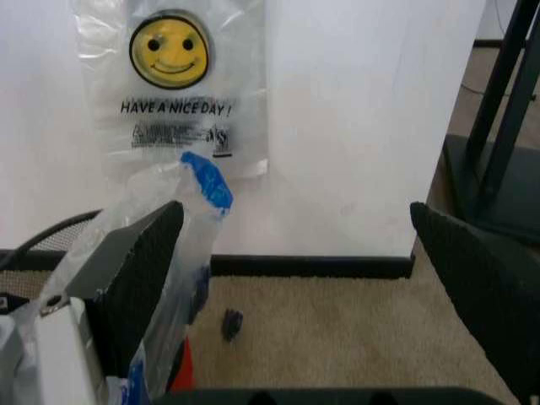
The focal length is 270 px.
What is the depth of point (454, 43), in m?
0.447
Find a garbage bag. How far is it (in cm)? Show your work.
Position in the image: (174, 94)
Endpoints: (90, 90), (265, 90)
Size in the image = 265 - 90 = 175 px
Physical size: about 30.5 cm
Distance from the camera = focal length * physical size / size in the image = 270 * 30.5 / 175 = 47.1 cm
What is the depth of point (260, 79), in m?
0.474
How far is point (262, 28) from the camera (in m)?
0.441
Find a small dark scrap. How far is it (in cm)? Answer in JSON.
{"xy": [230, 322], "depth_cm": 60.6}
